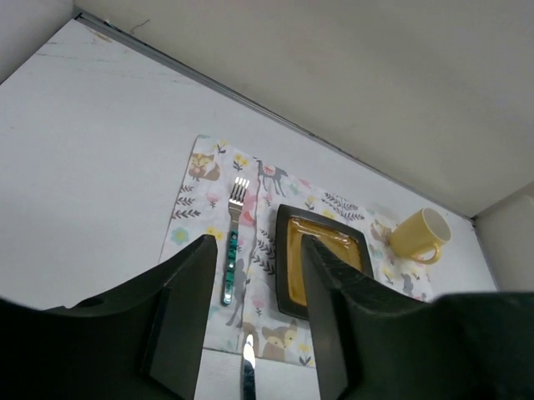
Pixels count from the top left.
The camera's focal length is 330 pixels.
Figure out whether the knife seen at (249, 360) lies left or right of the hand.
left
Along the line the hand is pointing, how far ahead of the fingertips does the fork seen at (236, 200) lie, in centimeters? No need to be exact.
27 cm
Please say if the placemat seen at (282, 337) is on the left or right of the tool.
right
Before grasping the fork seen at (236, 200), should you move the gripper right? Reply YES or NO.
NO
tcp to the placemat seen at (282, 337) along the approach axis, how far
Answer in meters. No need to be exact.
0.06 m
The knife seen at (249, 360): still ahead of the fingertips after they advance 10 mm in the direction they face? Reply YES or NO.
YES
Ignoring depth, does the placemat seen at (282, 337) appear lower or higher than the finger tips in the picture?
lower
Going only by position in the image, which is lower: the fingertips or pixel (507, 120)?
the fingertips
